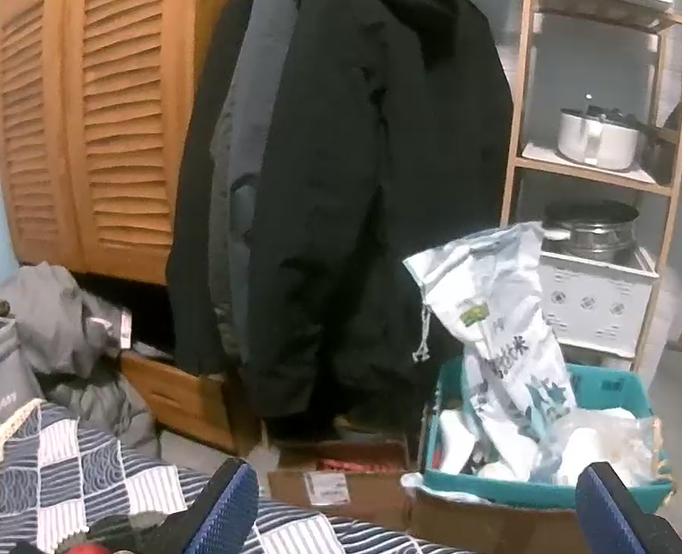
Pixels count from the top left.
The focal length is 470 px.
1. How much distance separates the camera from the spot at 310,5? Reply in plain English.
0.596 m or so.
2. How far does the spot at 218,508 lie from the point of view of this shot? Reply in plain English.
The spot at 218,508 sits about 0.088 m away.
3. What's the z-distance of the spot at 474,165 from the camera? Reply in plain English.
0.746 m or so.
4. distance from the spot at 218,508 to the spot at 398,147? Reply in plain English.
Roughly 0.601 m.
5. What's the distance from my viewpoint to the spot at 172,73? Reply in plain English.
Roughly 0.725 m.
